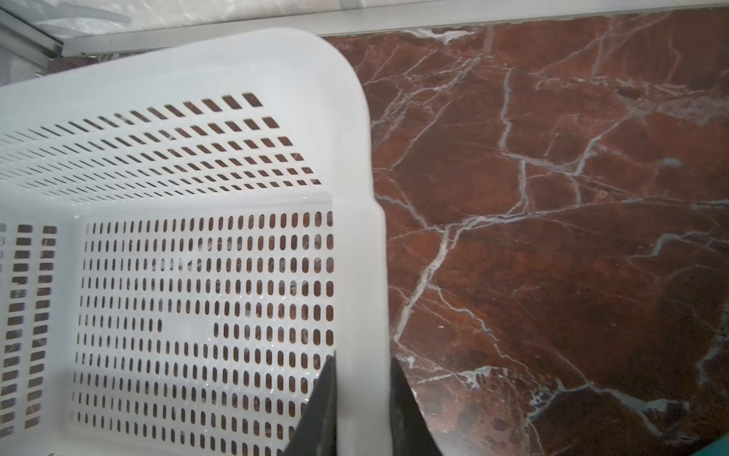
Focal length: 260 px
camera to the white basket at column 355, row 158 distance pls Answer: 8.5 cm.
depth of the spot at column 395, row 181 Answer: 18.5 cm.
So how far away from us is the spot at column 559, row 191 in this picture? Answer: 16.1 cm.
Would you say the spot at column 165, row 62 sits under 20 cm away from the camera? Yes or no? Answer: Yes.
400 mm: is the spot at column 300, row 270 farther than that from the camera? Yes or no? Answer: No.
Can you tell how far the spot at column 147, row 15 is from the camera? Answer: 26.2 cm.
